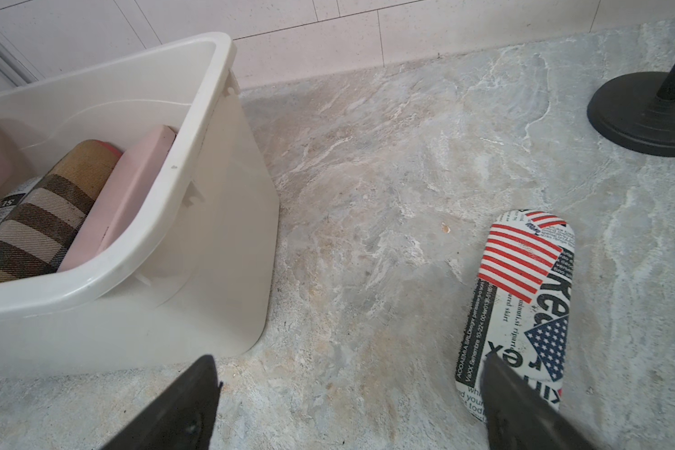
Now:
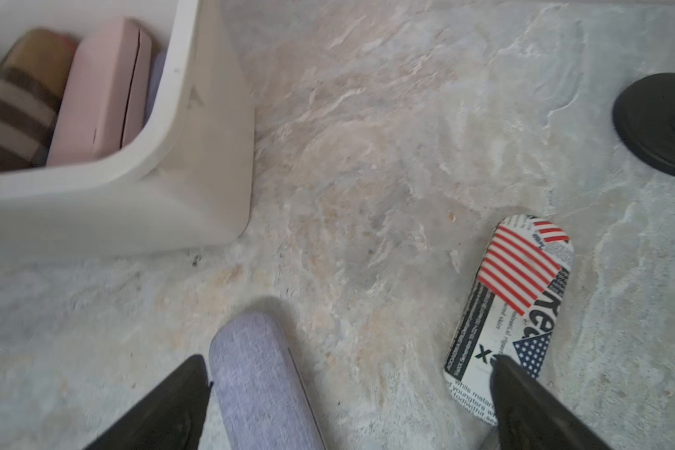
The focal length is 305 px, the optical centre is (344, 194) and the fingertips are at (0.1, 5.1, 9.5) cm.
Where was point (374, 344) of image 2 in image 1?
[378, 368]
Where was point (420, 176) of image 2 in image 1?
[410, 198]
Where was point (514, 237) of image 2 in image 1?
[508, 230]
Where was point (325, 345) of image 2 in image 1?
[326, 376]
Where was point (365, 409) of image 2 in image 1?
[374, 446]
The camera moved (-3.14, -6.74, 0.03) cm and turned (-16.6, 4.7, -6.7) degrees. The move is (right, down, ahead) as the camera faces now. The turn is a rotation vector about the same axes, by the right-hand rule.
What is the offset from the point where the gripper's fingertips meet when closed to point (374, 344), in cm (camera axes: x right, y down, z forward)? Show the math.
In image 1: (378, 368)
Lens distortion: small
Corrected for the turn = (378, 368) rotated by (16.6, -4.7, 6.7) degrees = (337, 266)
Shift in y = 266 - 344 = -78 px
Pixels from centre = 266 - 194 = 72 px
Depth = (focal length * move down - pixels from centre * move ahead) / shift = (305 * (-6.74) - 72 * 0.03) / (-78) = (-2055.7 - 2.16) / (-78) = -2057.86 / (-78) = 26.4 cm
Right of the camera ~ 2.6 cm
Down from the camera ~ 12.0 cm
Offset = (right, down, depth) - fingertips = (2.6, 12.0, 26.4) - (0.1, 5.1, 9.5) = (2.5, 6.9, 16.9) cm
If I closed now, would that point be between the fingertips? no
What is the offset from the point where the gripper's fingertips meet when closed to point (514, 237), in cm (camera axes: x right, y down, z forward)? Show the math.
In image 1: (508, 230)
Lens distortion: small
Corrected for the turn = (508, 230) rotated by (16.6, -4.7, 6.7) degrees = (477, 158)
Shift in y = 158 - 237 = -79 px
Pixels from centre = 158 - 194 = -36 px
Depth = (focal length * move down - pixels from centre * move ahead) / shift = (305 * (-6.74) - (-36) * 0.03) / (-79) = (-2055.7 - (-1.08)) / (-79) = -2054.62 / (-79) = 26.0 cm
Right of the camera ~ 14.5 cm
Down from the camera ~ 3.4 cm
Offset = (right, down, depth) - fingertips = (14.5, 3.4, 26.0) - (0.1, 5.1, 9.5) = (14.4, -1.7, 16.5) cm
If I closed now, would that point be between the fingertips? no
